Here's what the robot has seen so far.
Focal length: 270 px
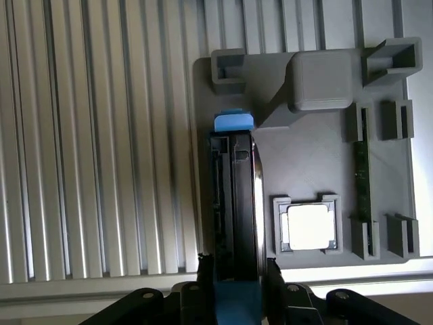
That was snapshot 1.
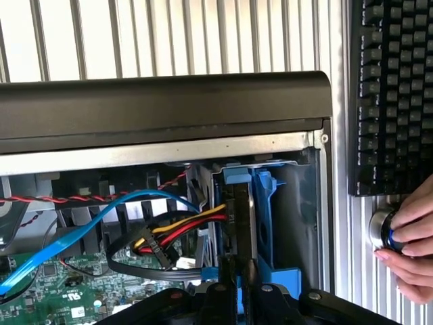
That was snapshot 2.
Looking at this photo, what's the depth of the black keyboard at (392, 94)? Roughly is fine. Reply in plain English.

318mm or so.

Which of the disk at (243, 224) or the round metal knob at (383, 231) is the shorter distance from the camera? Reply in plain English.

Looks like the disk.

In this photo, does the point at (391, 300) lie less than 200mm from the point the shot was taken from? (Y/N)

N

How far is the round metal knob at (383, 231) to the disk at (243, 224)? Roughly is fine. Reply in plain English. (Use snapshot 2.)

Just about 275mm.

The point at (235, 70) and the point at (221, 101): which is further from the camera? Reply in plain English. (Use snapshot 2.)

The more distant is the point at (235, 70).

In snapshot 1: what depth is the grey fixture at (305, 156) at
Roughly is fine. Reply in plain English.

That's 263mm.

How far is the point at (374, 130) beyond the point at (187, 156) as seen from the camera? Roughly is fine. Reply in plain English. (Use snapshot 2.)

168mm behind.

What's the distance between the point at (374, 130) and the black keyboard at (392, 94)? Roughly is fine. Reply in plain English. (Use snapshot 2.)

I'd say 48mm.

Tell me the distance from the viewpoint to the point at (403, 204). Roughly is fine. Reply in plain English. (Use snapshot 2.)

317mm or so.

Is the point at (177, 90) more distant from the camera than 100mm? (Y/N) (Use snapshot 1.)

Y

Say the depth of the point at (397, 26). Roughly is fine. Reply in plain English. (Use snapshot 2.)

It's roughly 311mm from the lens.

